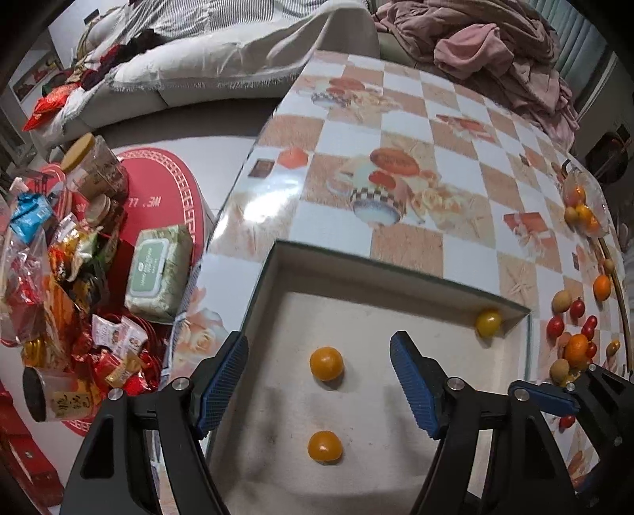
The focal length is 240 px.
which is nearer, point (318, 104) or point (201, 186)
point (318, 104)
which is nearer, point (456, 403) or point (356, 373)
point (456, 403)
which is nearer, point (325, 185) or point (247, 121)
point (325, 185)
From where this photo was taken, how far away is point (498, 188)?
~22.6 centimeters
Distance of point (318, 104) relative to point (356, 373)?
~29.9 centimeters
